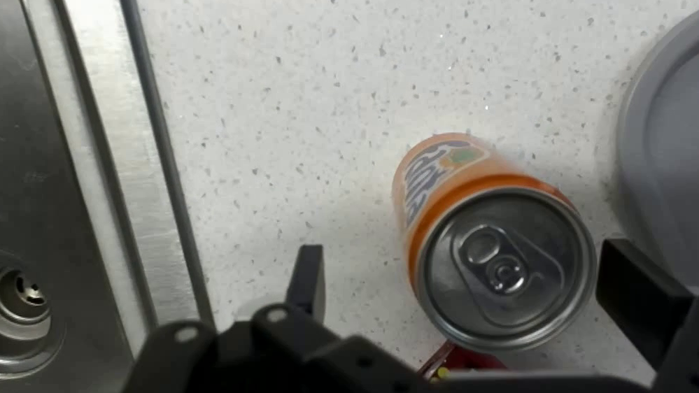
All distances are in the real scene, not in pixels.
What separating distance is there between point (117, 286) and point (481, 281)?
0.197 m

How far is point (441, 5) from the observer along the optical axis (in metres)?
0.234

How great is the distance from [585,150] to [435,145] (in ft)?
0.272

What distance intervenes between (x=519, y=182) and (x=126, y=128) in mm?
186

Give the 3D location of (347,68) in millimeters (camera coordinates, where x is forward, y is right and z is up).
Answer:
(242, -1, 60)

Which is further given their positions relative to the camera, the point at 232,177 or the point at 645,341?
the point at 232,177

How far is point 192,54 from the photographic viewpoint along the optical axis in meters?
0.243

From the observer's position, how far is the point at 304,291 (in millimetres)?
129

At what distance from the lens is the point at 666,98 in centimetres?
23.9

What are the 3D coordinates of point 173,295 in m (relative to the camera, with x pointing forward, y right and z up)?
(0.269, -0.092, -0.052)

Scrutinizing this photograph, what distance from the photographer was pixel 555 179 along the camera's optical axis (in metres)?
0.252

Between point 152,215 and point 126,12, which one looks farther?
point 152,215

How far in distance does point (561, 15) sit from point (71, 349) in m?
0.422

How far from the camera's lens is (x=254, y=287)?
271 mm

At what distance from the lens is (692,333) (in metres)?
0.099

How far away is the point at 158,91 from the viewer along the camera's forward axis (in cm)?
24.8

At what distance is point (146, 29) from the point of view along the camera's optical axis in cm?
24.0

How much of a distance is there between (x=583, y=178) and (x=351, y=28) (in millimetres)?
134

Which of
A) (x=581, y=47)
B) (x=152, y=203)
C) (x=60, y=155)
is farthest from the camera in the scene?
(x=60, y=155)

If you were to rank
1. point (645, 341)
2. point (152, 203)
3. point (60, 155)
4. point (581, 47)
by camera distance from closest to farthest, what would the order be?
point (645, 341) → point (581, 47) → point (152, 203) → point (60, 155)

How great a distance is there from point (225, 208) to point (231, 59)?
7.3 centimetres

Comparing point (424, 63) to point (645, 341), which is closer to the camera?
point (645, 341)

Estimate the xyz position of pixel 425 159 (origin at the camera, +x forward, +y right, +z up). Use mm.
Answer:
(212, 31, 15)
